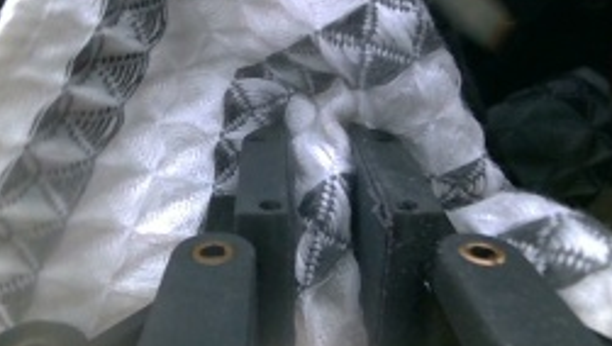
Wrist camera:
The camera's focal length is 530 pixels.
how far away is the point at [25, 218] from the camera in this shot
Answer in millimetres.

94

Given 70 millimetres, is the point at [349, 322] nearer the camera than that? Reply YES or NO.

NO

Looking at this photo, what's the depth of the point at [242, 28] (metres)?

0.104

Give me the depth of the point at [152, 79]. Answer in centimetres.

10.5

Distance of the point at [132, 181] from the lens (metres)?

0.104

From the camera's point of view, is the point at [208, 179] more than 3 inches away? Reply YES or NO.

YES

